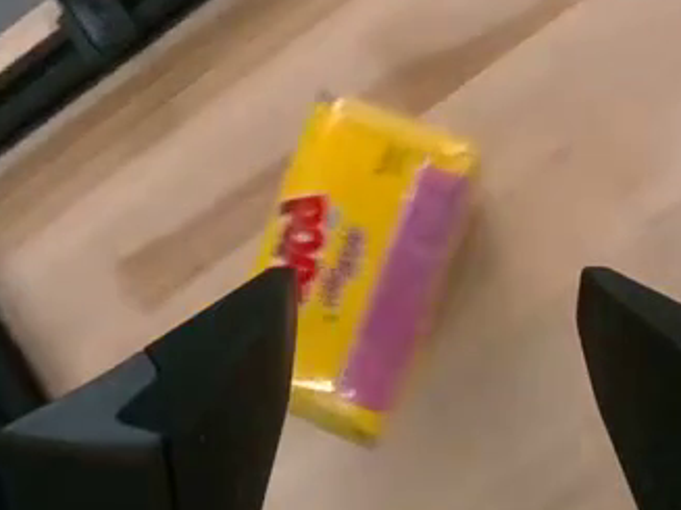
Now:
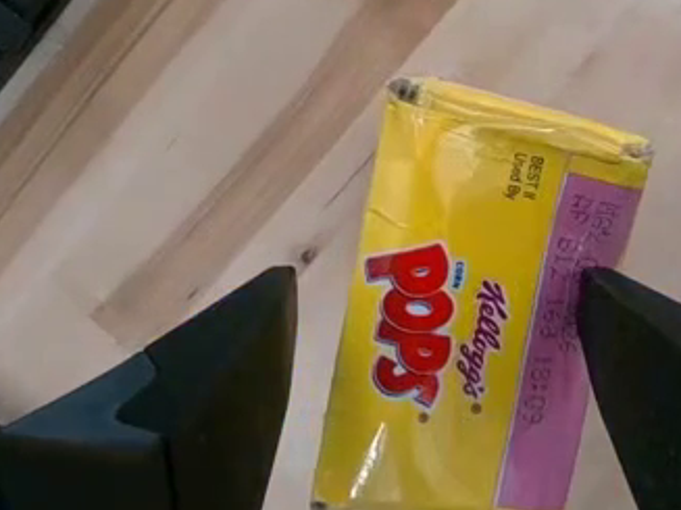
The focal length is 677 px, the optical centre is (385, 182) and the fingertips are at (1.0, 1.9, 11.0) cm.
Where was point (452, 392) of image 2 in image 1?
[315, 302]
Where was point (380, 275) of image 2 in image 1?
[285, 213]
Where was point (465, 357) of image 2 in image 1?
[329, 278]
